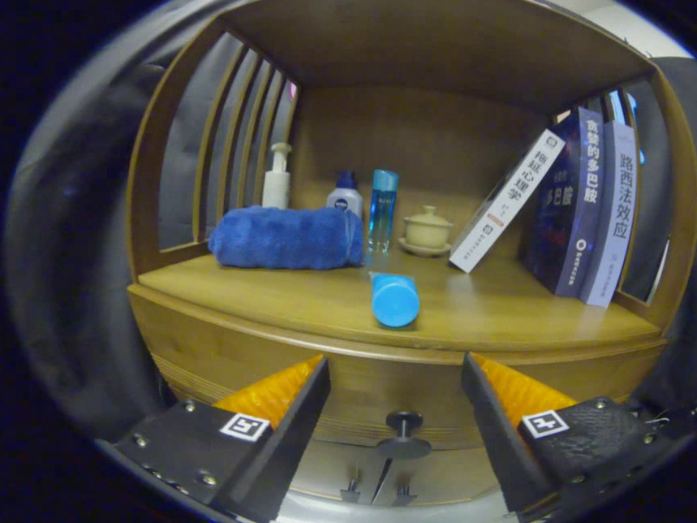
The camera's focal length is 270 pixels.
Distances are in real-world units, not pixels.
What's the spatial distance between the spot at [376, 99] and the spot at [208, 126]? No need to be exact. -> Around 33 centimetres
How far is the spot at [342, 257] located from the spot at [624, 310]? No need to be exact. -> Around 33 centimetres
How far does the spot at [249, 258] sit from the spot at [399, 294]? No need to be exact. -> Around 17 centimetres
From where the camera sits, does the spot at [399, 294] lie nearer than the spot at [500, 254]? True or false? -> True
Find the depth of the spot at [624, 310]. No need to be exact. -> Around 17 centimetres
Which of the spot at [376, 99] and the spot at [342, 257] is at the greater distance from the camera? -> The spot at [376, 99]
